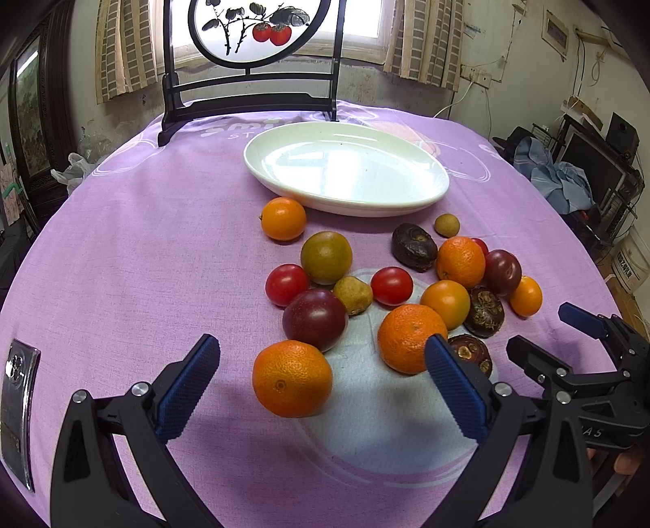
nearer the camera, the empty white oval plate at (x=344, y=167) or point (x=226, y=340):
Point (x=226, y=340).
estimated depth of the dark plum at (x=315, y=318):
0.133 m.
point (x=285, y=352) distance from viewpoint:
0.116 m.
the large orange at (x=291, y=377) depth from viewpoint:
0.109 m.
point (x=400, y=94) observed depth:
0.901 m.
